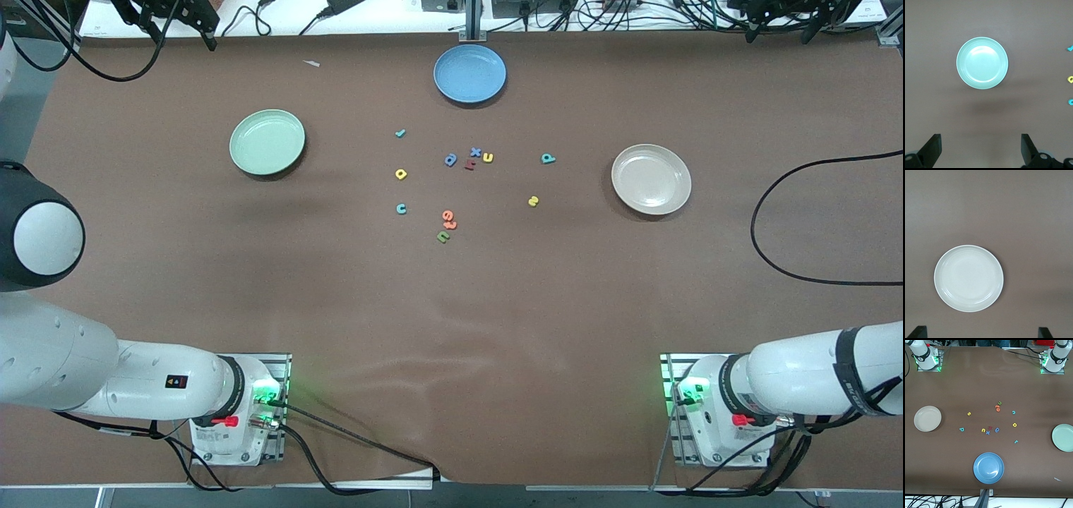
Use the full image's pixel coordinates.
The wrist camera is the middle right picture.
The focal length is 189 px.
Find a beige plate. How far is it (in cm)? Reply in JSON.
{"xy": [969, 278], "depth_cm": 55.7}
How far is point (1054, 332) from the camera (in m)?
0.59
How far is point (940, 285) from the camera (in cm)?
55.1
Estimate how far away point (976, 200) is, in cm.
52.5
